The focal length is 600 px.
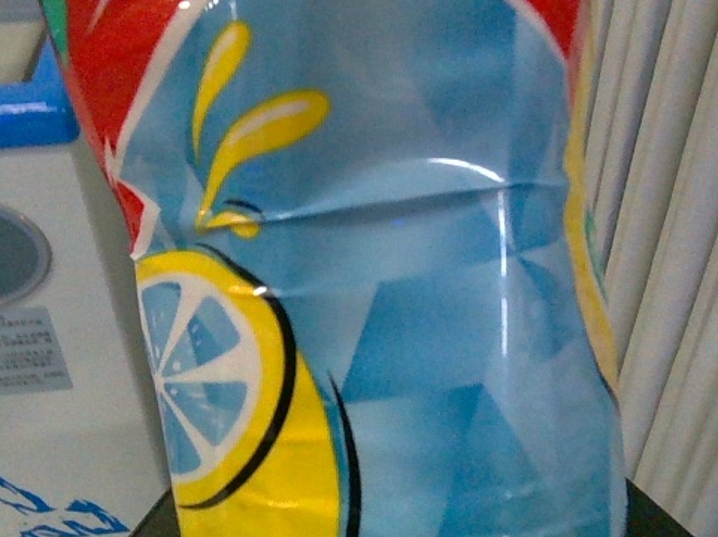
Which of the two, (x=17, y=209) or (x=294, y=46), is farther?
(x=17, y=209)

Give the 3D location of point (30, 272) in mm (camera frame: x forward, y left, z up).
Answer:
(366, 207, -2)

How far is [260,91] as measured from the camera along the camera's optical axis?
0.197 ft

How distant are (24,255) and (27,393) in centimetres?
11.5

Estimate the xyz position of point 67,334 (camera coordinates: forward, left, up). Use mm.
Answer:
(396, 198, -45)

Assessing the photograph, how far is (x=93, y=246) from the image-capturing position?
366 millimetres

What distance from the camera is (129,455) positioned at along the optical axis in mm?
462

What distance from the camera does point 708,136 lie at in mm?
404

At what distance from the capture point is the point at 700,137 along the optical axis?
41.0 cm

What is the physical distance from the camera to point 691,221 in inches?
16.84

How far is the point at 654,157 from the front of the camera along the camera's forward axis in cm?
45.5

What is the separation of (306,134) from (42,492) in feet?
1.716

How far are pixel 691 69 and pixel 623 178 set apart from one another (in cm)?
10.4

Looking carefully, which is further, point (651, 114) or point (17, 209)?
point (651, 114)

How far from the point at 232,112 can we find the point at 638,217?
48.3cm

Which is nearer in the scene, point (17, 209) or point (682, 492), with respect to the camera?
point (17, 209)

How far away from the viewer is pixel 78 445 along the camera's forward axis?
45.0 cm

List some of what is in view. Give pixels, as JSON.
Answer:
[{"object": "drink", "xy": [367, 284]}]
